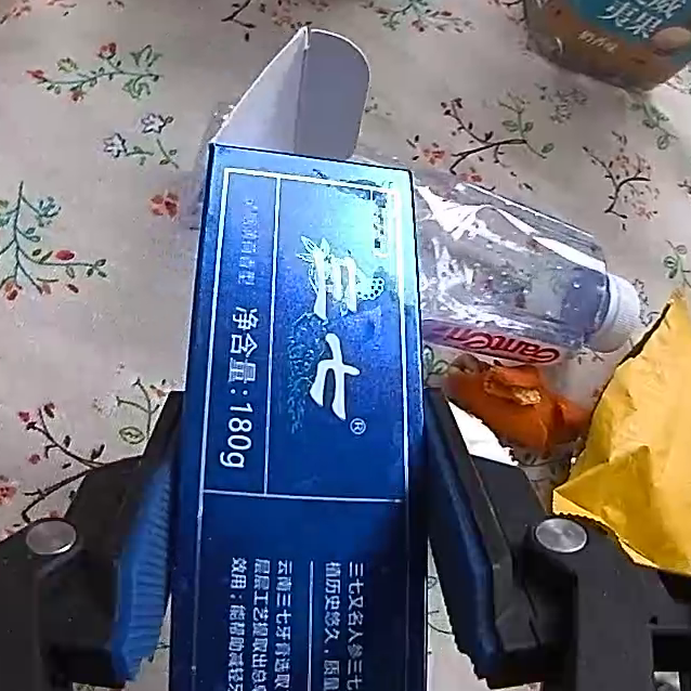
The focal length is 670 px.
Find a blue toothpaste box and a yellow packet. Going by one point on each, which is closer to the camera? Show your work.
Blue toothpaste box: pixel (298, 612), depth ≈ 8.7 cm
Yellow packet: pixel (653, 446), depth ≈ 21.7 cm
Depths: 8.7 < 21.7
Answer: blue toothpaste box
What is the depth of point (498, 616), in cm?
6.7
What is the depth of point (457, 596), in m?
0.078
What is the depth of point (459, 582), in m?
0.079
